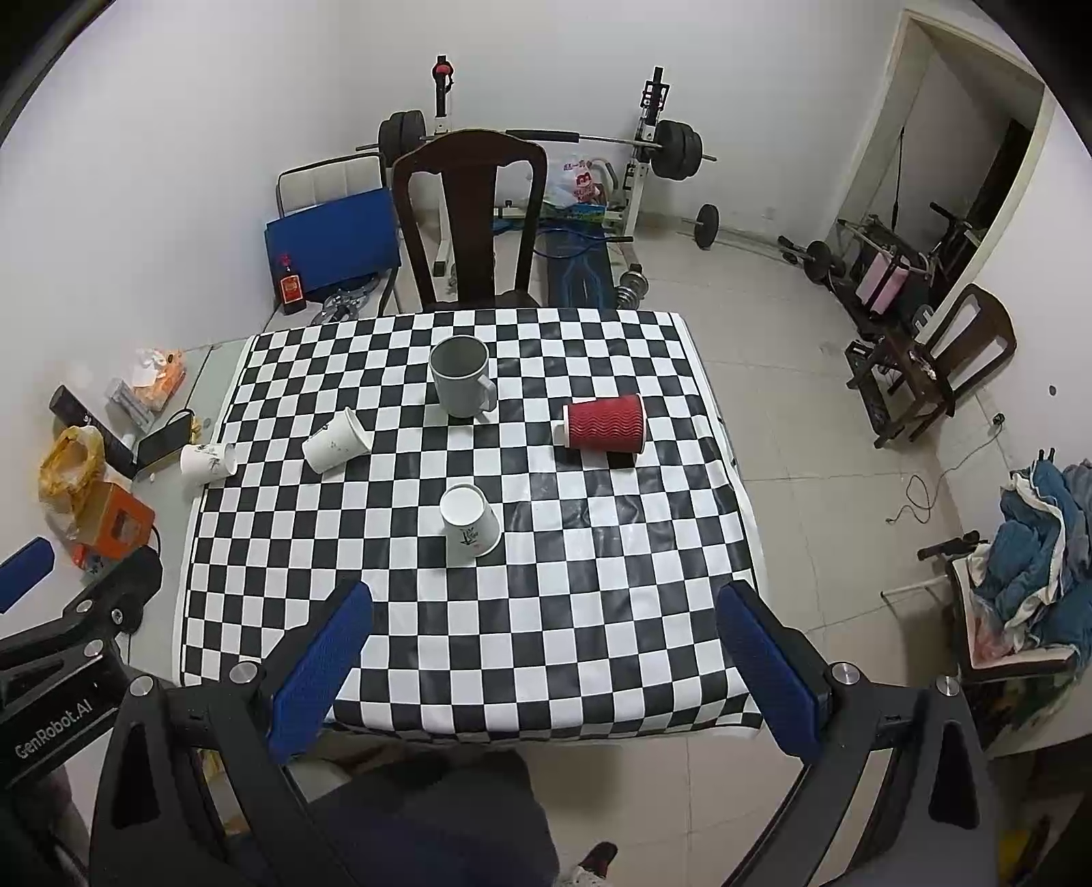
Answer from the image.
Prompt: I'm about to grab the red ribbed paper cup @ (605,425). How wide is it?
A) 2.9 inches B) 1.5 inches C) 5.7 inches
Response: A

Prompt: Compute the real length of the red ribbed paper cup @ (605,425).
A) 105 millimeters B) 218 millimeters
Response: A

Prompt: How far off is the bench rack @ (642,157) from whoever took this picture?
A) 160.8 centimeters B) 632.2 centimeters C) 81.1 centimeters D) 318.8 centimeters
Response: A

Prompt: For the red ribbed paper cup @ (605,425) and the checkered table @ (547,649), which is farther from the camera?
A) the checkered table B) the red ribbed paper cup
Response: B

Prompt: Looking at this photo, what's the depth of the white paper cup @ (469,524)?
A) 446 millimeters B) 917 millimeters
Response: A

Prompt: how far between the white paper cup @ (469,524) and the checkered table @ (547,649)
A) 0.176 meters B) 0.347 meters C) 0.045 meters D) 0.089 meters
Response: A

